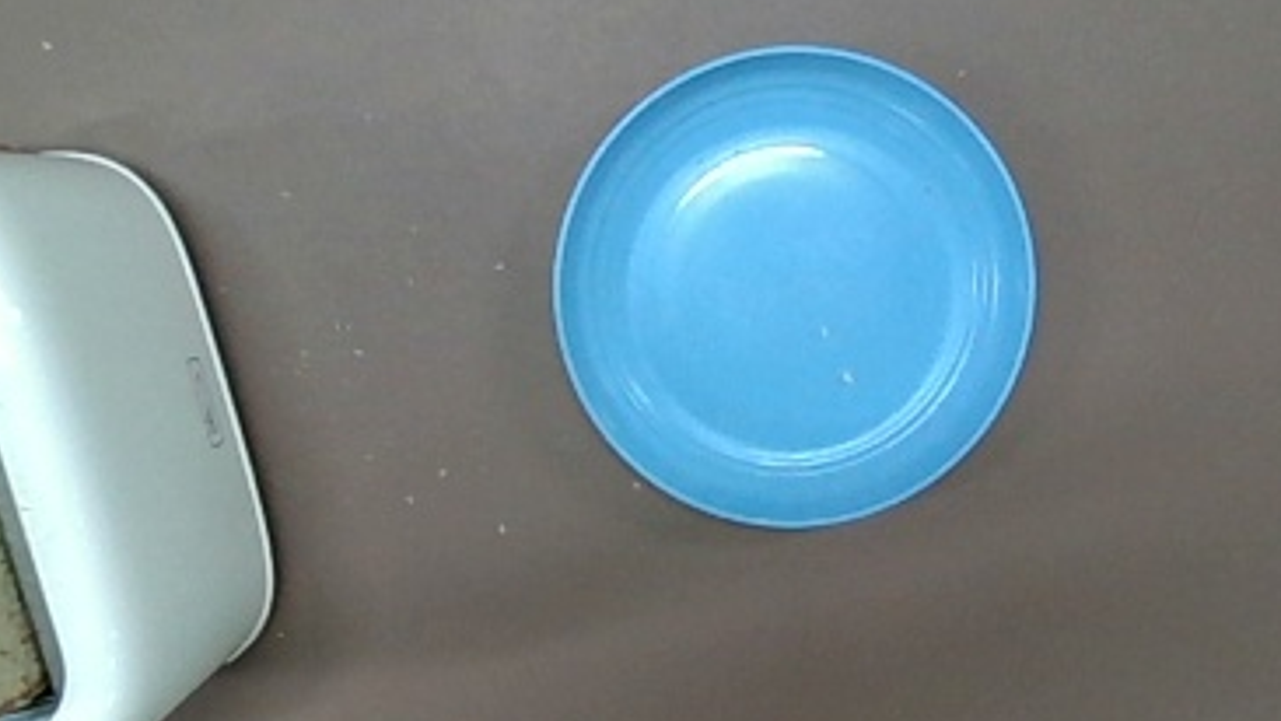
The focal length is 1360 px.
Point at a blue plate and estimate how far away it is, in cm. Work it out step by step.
Position in the image: (792, 253)
Endpoints: (624, 456), (963, 117)
Size in pixels = √((963 − 624)² + (456 − 117)²) = 479 px
True size ≈ 19.8 cm
Depth = focal length × true size / size in pixels = 1360 × 19.8 / 479 = 56.2 cm
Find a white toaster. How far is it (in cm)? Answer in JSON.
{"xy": [29, 271], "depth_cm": 44.7}
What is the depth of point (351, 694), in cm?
61.5
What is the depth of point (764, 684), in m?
0.61
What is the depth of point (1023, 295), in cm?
56.3
